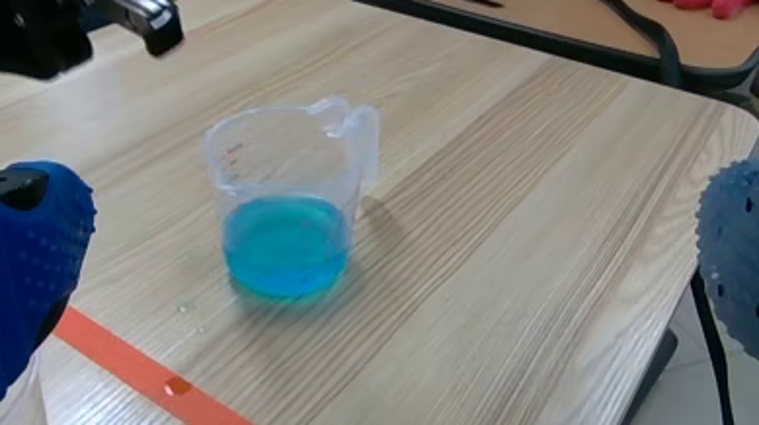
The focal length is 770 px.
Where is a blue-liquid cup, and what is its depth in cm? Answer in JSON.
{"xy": [293, 166], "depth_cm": 48.1}
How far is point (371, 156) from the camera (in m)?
0.467
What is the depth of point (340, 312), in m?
0.438
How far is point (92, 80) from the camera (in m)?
0.689
